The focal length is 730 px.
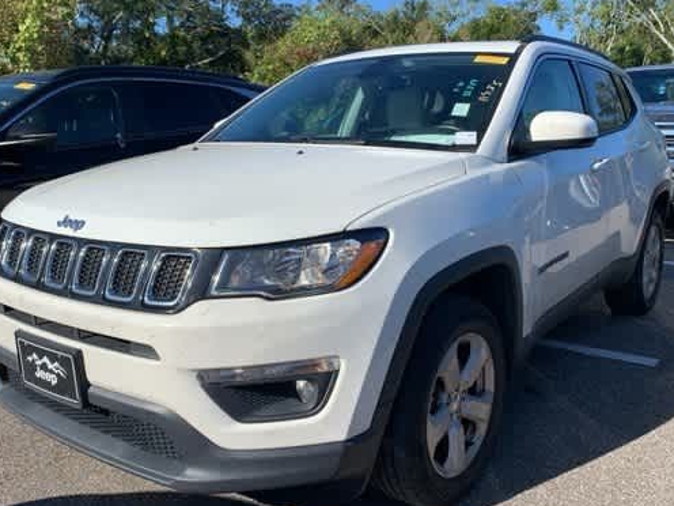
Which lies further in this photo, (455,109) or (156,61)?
(156,61)

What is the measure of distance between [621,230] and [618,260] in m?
0.18

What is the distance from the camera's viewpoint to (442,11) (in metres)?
42.8

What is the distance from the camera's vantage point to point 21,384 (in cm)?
262

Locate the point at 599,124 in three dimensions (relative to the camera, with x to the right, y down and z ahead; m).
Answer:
(1.51, -0.74, 4.19)

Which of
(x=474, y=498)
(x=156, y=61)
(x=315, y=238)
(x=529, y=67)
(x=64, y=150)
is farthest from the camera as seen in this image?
(x=156, y=61)

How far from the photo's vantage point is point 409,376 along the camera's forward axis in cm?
237

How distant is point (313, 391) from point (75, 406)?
81 centimetres

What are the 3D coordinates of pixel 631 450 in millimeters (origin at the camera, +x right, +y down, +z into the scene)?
(1268, 852, 3130)

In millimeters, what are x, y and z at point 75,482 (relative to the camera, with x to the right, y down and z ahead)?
(-1049, 919, 2920)

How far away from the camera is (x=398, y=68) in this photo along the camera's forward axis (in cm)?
363

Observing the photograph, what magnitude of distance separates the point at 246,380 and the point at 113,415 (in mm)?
533

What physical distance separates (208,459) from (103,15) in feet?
109

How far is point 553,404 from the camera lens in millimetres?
3619

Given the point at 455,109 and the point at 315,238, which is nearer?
the point at 315,238

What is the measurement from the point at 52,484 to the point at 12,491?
0.15m

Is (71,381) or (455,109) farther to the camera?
(455,109)

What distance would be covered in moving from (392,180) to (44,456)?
1942 mm

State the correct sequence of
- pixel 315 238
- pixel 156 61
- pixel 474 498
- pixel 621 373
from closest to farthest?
pixel 315 238 < pixel 474 498 < pixel 621 373 < pixel 156 61

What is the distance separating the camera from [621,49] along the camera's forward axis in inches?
1682

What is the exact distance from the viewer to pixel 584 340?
4.57m

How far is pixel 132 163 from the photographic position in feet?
10.8

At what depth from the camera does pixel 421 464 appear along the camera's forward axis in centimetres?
243
